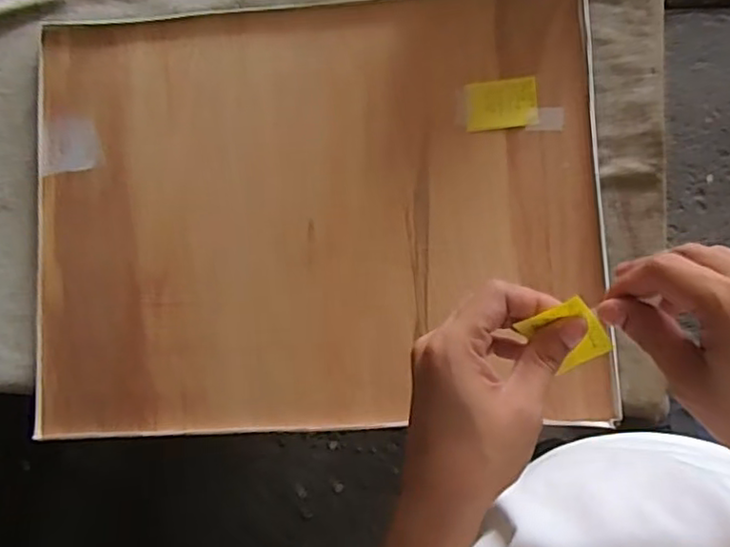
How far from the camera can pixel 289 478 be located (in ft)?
4.714

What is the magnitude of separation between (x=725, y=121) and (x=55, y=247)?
132.6cm

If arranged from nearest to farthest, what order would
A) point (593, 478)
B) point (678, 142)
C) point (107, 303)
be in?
point (593, 478)
point (107, 303)
point (678, 142)

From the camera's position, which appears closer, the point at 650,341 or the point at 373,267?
the point at 650,341

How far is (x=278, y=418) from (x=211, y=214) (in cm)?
22.8

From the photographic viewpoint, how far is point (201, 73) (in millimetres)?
733

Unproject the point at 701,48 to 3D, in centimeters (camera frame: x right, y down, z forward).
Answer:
(76.8, -51.0, 139.8)

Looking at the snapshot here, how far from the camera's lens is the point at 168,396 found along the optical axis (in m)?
0.705

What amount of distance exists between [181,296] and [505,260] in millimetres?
349

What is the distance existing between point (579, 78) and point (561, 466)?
390mm

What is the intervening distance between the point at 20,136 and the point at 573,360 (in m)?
0.695

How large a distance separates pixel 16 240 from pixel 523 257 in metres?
0.564

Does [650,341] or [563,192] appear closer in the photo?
[650,341]

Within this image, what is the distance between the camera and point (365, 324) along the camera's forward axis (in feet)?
2.216

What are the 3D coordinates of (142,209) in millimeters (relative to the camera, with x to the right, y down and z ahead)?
(-239, -69, 728)

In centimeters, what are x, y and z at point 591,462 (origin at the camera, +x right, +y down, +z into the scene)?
(18.7, 15.6, 51.3)

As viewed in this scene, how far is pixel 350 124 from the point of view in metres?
0.685

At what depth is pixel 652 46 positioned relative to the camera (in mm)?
656

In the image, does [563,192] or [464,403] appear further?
[563,192]

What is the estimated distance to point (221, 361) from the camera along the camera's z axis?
70.0cm

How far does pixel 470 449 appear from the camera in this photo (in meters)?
0.309

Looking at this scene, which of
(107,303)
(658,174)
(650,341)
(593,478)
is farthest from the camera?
(107,303)

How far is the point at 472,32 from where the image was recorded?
0.683m
